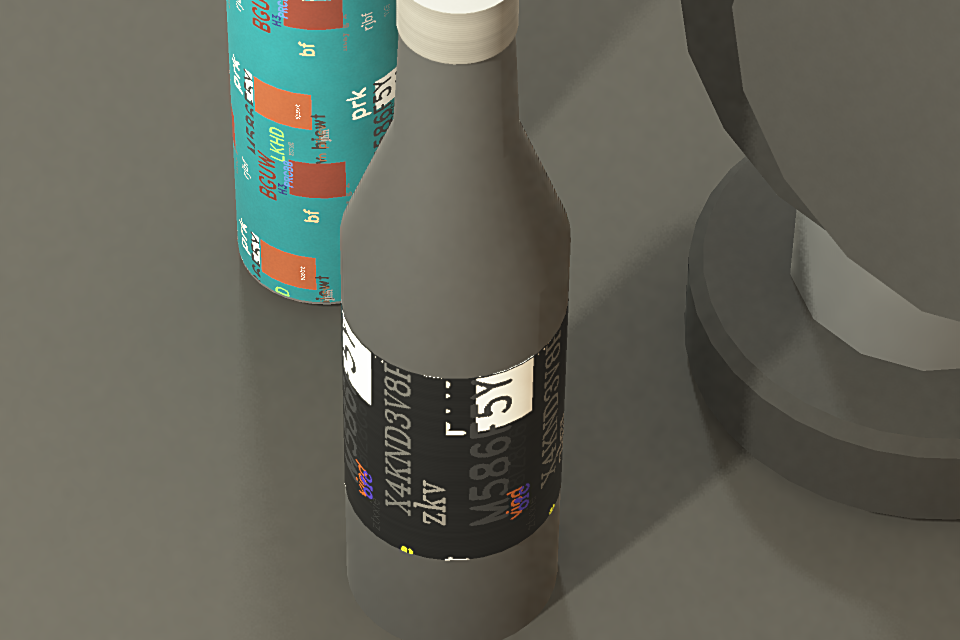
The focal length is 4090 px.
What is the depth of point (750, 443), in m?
1.184
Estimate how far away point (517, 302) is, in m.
1.044
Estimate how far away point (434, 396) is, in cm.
106.4
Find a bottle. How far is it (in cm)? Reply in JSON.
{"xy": [454, 342], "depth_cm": 104.8}
